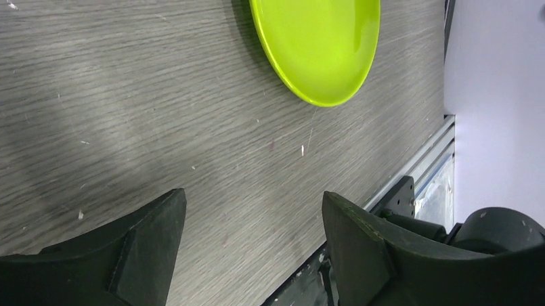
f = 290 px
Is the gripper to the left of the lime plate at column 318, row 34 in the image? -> Yes.
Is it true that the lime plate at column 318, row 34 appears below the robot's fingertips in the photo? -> No.
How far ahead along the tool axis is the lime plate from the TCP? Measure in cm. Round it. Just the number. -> 14
